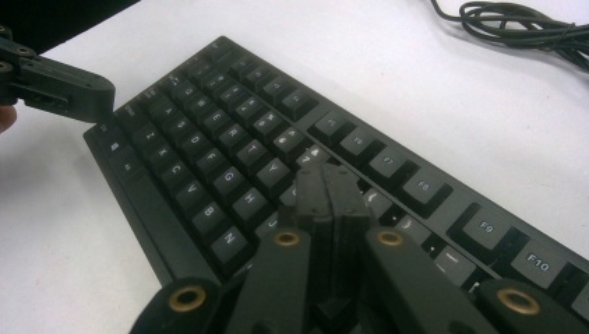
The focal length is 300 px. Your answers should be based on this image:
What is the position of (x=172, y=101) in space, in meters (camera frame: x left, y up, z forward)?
(0.084, 0.045, 0.209)

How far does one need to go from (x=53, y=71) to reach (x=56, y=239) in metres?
0.099

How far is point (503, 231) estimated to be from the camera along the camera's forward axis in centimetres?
11.4

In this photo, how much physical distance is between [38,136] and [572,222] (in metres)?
0.353

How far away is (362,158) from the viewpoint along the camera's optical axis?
0.483 feet

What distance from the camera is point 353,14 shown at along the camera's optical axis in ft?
0.834

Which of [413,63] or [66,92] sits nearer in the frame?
[66,92]

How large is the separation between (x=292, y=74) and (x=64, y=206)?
17.9cm

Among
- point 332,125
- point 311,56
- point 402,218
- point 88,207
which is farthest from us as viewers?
point 311,56

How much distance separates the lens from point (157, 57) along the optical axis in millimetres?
277

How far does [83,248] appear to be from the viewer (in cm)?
17.7

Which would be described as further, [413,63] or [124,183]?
[413,63]

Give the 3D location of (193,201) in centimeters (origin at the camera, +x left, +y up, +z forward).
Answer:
(5.2, -1.8, 15.5)

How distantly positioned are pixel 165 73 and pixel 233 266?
198 millimetres

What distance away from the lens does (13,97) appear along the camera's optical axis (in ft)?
0.527

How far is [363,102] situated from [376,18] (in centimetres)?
9.4

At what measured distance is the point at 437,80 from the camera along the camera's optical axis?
0.195m

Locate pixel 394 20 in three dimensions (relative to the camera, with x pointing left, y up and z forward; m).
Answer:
(-0.079, 0.116, 0.240)

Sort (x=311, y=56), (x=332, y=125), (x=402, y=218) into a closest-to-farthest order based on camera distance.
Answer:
(x=402, y=218) < (x=332, y=125) < (x=311, y=56)

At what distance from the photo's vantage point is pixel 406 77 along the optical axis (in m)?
0.202

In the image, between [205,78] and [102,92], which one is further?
[205,78]

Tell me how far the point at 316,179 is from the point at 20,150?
271 mm

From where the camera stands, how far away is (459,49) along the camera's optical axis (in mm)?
206
